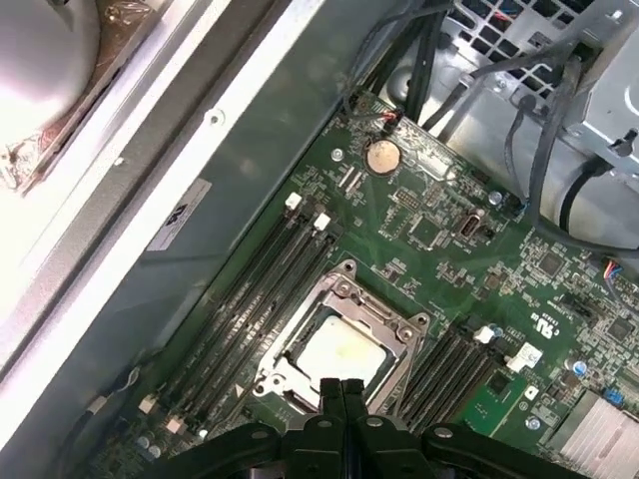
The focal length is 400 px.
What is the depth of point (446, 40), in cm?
25.6
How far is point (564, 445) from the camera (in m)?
0.23
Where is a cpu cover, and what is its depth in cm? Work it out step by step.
Position in the image: (390, 334)
Opposite edges: (290, 318), (401, 399)
Size in the image = √((401 - 290)² + (399 - 318)²) = 137 px
Real size ≈ 8.4 cm
Depth = focal length · real size / size in the image = 400 · 8.4 / 137 = 24.5 cm
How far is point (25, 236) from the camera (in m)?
0.27
